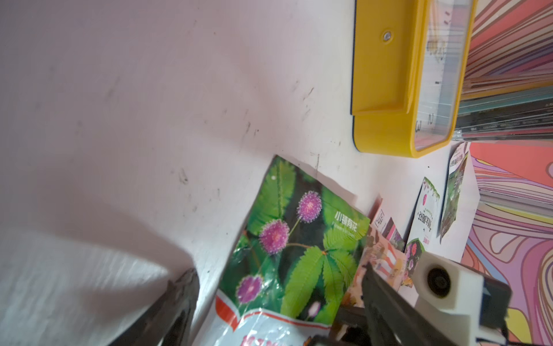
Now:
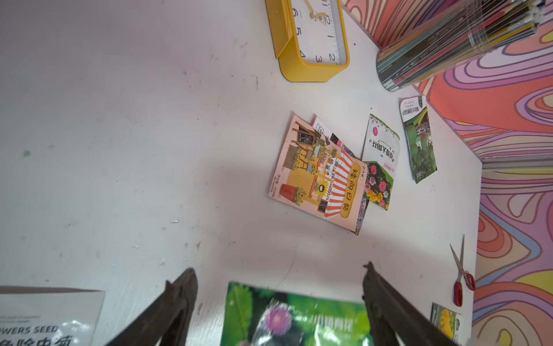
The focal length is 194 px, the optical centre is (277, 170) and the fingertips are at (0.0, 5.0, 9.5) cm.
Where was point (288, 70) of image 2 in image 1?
[367, 140]
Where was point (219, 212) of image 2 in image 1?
out of view
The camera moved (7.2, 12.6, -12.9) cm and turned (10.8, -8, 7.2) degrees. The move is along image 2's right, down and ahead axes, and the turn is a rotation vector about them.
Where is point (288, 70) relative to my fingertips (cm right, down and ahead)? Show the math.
Match in image 1: (367, 140)
Lens distortion: small
Corrected for the turn = (367, 140) rotated by (-10.8, 8, -7.2) degrees = (398, 162)
Shift in x = 398 − 288 = 110 px
Pixels from centre = 398 − 277 = 121 px
Depth = (focal length × move right − pixels from centre × move ahead) ÷ shift = (194 × 7.2 − 121 × (-12.9)) ÷ 110 = (1396.8 − (-1560.9)) ÷ 110 = 2957.7 ÷ 110 = 26.9 cm
Right of the camera ≈ 1.6 cm
Down from the camera ≈ -13.0 cm
From the fingertips = (right, down, depth) − fingertips = (1.6, -13.0, 26.9) − (0.0, 5.0, 9.5) = (1.6, -18.0, 17.4) cm
Between the fingers? no
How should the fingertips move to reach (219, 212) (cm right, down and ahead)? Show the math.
Match in image 1: out of view, so can't triangulate
Depth by eye ≈ 22.4 cm
Right of the camera ≈ -6.7 cm
Down from the camera ≈ 4.5 cm
From the fingertips = (right, down, depth) − fingertips = (-6.7, 4.5, 22.4) − (0.0, 5.0, 9.5) = (-6.7, -0.5, 12.9) cm
Between the fingers? no
